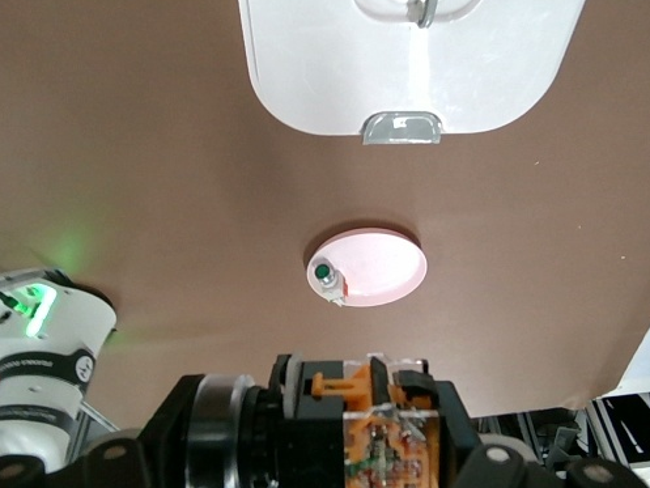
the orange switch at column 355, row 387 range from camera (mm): 135
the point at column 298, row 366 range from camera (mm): 144
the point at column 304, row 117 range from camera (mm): 401
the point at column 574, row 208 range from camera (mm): 713
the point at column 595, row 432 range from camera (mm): 1186
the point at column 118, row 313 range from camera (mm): 877
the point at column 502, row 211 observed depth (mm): 713
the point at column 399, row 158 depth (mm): 634
